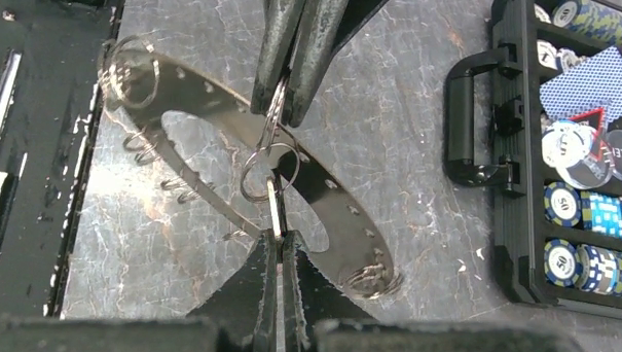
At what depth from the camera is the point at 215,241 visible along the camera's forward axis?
0.349 meters

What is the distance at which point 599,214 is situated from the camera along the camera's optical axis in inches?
15.85

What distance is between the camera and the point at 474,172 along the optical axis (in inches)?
16.17

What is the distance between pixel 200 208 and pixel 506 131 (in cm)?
28.6

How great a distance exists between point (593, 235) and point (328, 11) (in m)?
0.394

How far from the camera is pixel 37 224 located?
0.312m

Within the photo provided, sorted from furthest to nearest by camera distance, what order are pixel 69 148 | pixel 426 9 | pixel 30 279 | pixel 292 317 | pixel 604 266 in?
1. pixel 426 9
2. pixel 604 266
3. pixel 69 148
4. pixel 30 279
5. pixel 292 317

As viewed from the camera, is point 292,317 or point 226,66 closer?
point 292,317

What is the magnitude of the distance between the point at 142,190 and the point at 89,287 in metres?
0.081

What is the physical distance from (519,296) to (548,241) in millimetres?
55

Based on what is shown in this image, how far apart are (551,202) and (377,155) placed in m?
0.154

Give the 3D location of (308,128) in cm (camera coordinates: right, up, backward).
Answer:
(-0.2, 4.3, -40.4)

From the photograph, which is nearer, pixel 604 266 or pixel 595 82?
pixel 604 266

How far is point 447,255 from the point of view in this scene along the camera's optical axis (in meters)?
0.412

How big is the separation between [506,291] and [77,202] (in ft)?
1.180

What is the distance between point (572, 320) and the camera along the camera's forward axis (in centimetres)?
43.5

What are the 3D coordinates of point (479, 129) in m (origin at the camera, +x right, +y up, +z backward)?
(0.170, 0.047, -0.462)

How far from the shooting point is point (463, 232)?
424mm

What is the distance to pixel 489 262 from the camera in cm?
42.4

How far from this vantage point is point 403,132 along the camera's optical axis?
0.434m

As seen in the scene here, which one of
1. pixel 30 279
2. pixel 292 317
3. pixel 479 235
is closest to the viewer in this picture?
pixel 292 317

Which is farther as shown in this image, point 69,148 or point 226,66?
point 226,66

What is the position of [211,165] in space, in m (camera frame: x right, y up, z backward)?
(-0.083, 0.009, -0.365)
